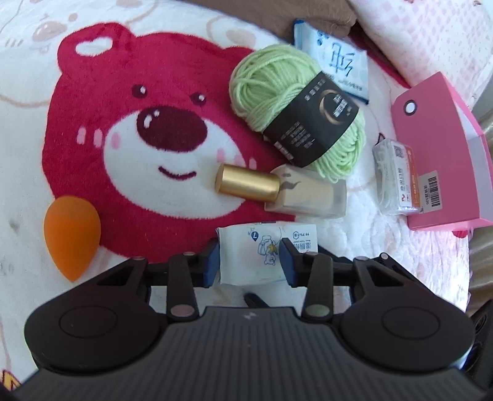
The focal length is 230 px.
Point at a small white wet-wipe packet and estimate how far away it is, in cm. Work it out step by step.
Location: (268, 237)
Endpoints: (266, 222), (269, 281)
Apparent size = √((269 − 266)² + (281 − 222)²) = 59 px
Real size ≈ 4.1 cm
Depth = focal length × real size / apparent size = 230 × 4.1 / 59 = 16.0 cm
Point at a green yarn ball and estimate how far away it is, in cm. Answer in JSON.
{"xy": [296, 111], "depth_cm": 14.9}
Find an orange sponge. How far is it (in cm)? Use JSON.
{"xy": [72, 234], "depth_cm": 10.3}
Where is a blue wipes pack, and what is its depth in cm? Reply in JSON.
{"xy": [336, 59], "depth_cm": 22.9}
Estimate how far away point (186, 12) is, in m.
0.189
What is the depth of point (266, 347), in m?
0.047
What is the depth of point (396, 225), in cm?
24.5
